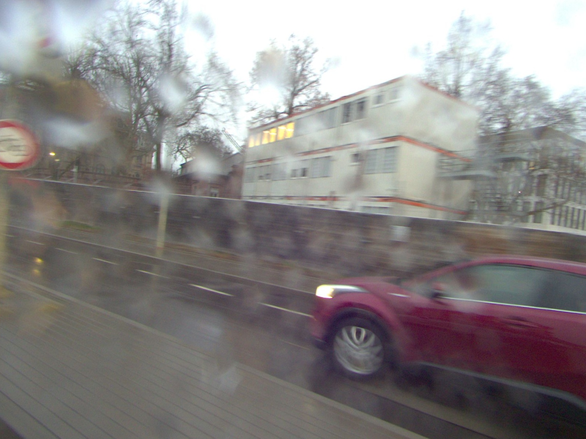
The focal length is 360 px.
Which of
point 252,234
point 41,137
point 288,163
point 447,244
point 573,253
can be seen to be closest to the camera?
point 41,137

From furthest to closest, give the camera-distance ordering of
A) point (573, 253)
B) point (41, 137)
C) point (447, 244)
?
point (573, 253), point (447, 244), point (41, 137)

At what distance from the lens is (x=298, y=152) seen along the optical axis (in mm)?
24341

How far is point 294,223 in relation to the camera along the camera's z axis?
1258 centimetres

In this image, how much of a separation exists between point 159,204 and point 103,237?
2.63 meters

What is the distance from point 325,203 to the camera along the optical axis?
21.3 m

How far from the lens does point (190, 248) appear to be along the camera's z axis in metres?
14.8

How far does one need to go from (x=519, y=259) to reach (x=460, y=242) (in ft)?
5.13

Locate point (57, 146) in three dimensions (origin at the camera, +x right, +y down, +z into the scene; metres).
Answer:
(-3.11, -0.93, 4.85)

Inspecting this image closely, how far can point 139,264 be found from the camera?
10.4m

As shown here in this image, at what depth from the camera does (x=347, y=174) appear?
19942 mm

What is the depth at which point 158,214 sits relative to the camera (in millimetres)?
16326

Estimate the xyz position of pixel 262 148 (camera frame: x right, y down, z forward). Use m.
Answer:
(-2.39, -5.40, 28.83)

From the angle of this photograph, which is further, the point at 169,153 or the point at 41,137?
the point at 169,153

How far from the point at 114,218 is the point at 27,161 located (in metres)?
14.3

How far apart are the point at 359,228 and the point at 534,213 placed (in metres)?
42.1

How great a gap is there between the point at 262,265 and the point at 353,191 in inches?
364

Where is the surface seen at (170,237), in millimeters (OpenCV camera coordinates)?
(-5363, 770, 15838)

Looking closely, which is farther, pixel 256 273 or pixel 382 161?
pixel 382 161

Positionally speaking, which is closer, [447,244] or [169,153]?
[447,244]

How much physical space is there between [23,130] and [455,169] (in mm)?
18762

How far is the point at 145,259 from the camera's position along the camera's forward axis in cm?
1143

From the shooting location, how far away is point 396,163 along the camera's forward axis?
55.8 ft
